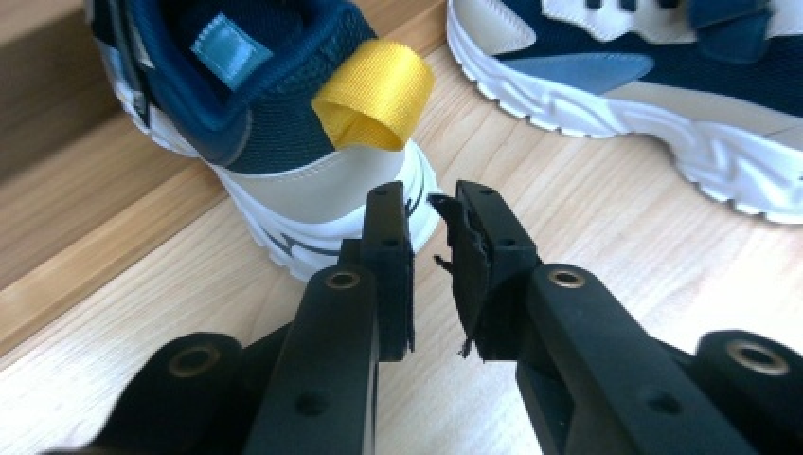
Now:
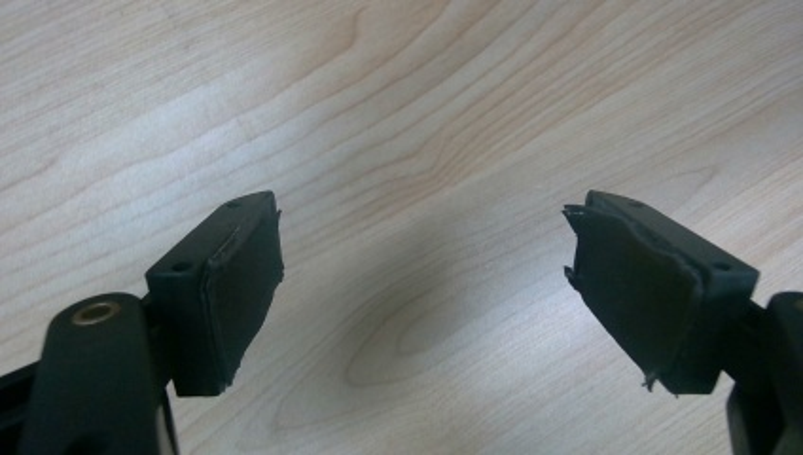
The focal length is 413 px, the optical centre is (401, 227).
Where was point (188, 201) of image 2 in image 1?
out of view
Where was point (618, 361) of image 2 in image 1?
out of view
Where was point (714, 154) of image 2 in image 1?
out of view
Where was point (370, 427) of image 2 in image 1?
out of view
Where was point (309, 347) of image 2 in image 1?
out of view
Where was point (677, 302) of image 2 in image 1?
on the gripper
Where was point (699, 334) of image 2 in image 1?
on the gripper
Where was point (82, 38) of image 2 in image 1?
out of view
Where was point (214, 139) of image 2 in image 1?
out of view
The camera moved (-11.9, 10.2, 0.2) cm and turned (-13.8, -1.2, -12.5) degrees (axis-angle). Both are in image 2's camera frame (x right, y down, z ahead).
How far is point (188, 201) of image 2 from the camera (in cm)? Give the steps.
Same point in image 1: out of view, so can't triangulate
Depth by eye ≈ 16.0 cm
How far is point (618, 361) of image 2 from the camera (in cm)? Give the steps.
Same point in image 1: out of view, so can't triangulate
Depth by eye ≈ 15.9 cm
